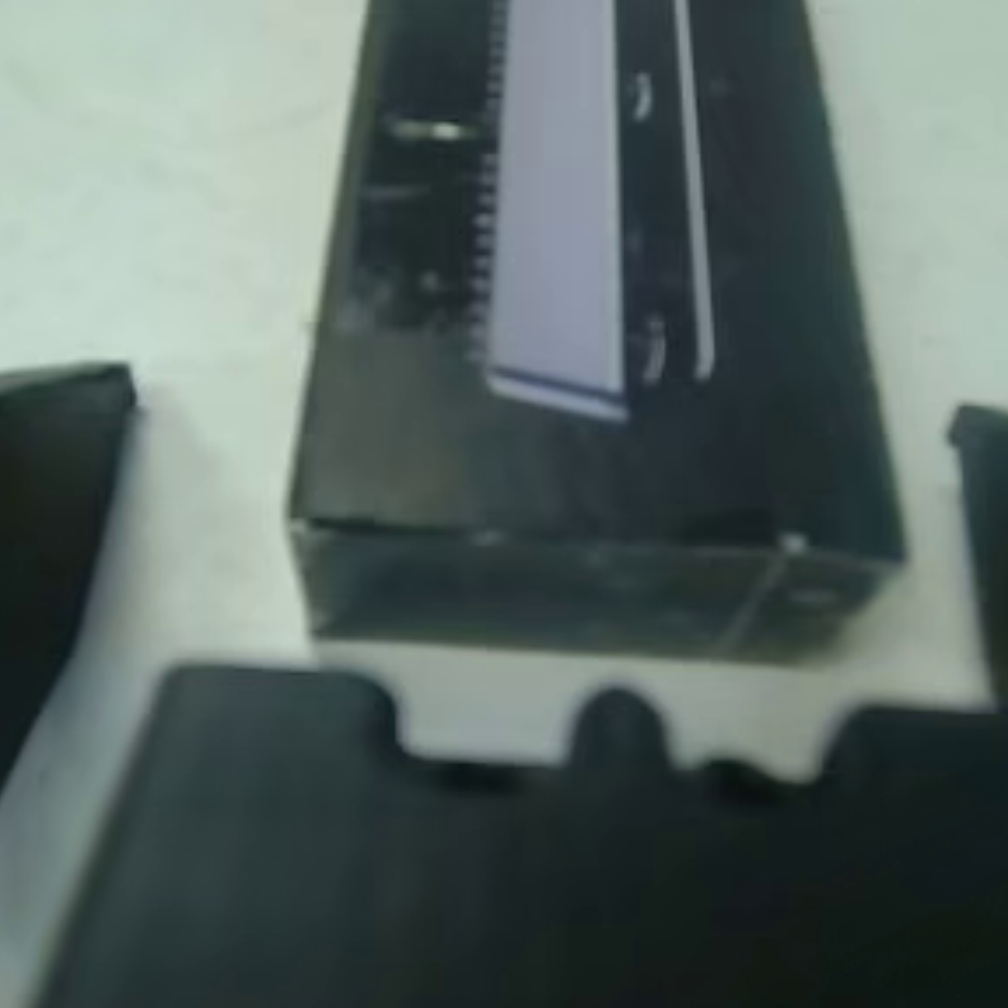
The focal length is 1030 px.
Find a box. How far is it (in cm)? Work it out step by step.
Location: (593, 428)
Edges: (338, 222), (848, 251)
Span in pixels = √((848 - 338)² + (251 - 222)²) = 511 px
Actual span ≈ 5.3 cm
Depth = focal length × actual span / span in pixels = 1030 × 5.3 / 511 = 10.7 cm
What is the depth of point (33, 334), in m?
0.126
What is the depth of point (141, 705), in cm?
10.3
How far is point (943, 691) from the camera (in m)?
0.110
